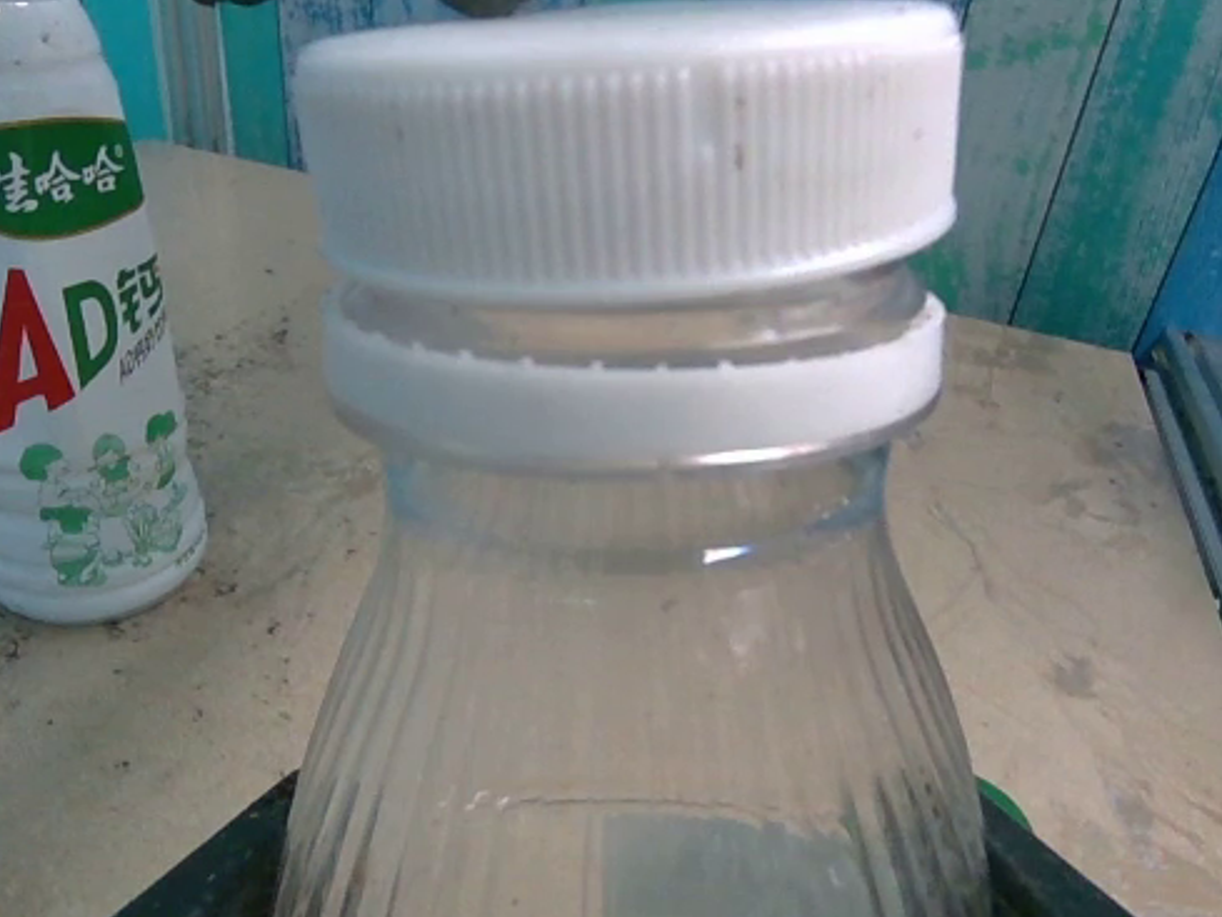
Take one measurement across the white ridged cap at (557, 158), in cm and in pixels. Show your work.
Real size: about 4.1 cm
Endpoints: (314, 176), (954, 131)
Size in the image = sqrt((954 - 314)^2 + (176 - 131)^2) = 642 px
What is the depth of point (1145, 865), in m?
0.27
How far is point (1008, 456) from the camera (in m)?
0.46
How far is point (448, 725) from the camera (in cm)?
6.7
